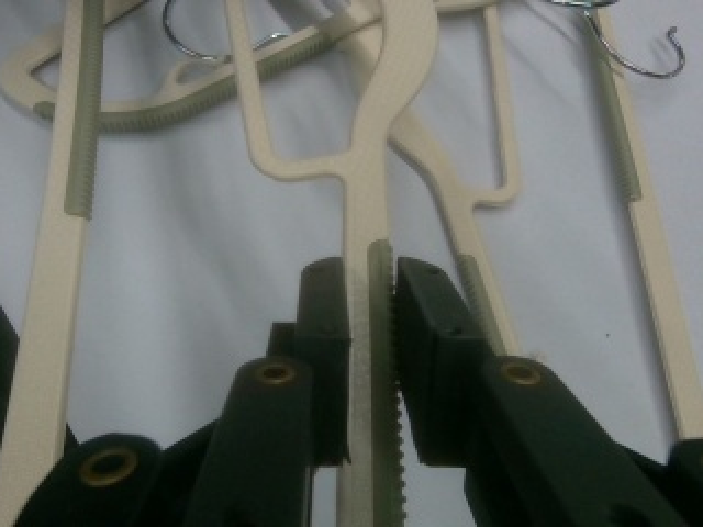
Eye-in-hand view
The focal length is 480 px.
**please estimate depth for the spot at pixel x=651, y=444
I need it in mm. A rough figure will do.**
179

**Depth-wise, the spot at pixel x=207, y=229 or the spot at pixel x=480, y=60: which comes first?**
spot at pixel x=207, y=229

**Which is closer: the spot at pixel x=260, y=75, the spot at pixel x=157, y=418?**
spot at pixel x=157, y=418

